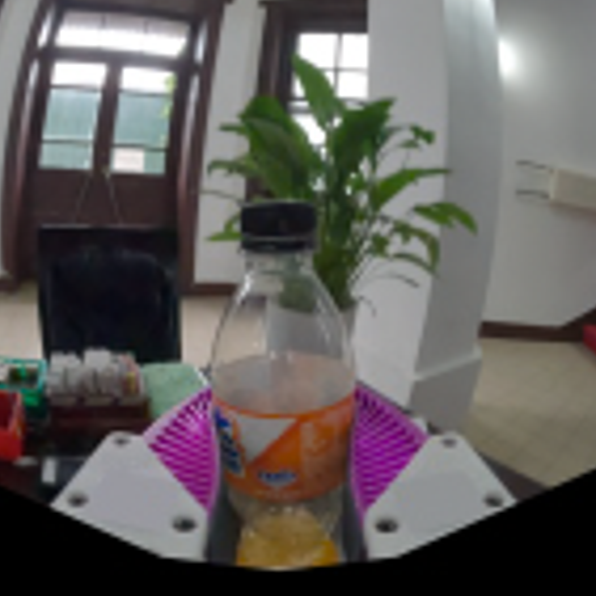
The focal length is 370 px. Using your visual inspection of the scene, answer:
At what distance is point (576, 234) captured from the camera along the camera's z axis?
8.098 ft

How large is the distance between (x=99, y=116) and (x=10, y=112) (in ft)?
3.222

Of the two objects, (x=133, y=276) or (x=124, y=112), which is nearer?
(x=133, y=276)

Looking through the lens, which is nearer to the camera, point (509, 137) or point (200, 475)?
point (200, 475)

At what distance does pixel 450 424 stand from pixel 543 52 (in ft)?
10.445

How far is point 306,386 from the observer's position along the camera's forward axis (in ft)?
0.347

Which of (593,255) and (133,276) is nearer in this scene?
(133,276)

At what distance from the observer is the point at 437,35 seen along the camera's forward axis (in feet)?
2.728

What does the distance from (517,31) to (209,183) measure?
3.519 metres

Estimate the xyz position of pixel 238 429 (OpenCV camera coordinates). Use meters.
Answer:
(-0.018, 0.042, 0.110)

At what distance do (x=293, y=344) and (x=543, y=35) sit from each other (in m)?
3.783

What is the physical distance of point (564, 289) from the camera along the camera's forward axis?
2631 millimetres

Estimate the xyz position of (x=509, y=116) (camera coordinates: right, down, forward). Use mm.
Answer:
(1891, -1488, 2547)

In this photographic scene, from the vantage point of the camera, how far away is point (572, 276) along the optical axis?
256.4cm

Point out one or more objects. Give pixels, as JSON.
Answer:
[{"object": "double door", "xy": [112, 124]}, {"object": "black chair", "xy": [103, 285]}, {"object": "clear plastic bottle", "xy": [281, 399]}]

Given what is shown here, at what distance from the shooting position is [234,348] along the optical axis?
109mm

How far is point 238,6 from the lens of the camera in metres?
3.088

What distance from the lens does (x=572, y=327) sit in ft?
8.652
